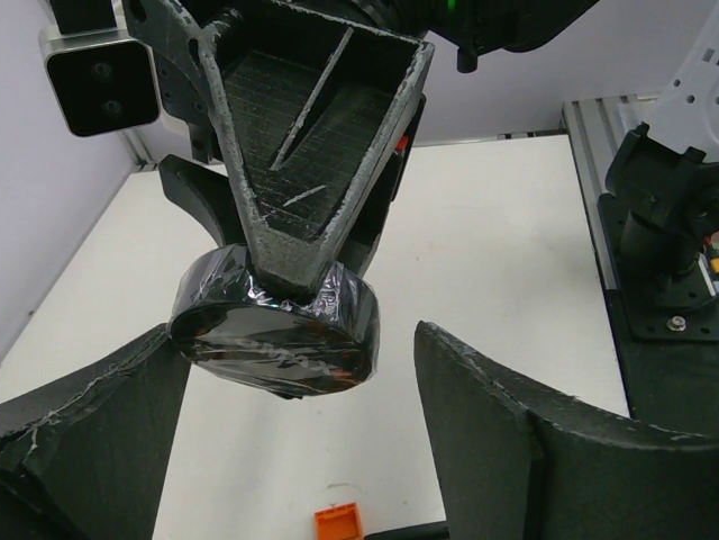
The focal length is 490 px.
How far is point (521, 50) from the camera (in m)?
0.224
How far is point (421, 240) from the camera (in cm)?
58.0
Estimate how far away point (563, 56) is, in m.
0.650
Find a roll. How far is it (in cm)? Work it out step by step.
Pixel: (276, 333)
Opposite edges: (174, 307), (379, 341)
Size in pixels = √((379 - 174)² + (341 - 307)²) = 208 px
True size ≈ 5.3 cm
Depth = focal length · true size / size in pixels = 490 · 5.3 / 208 = 12.5 cm
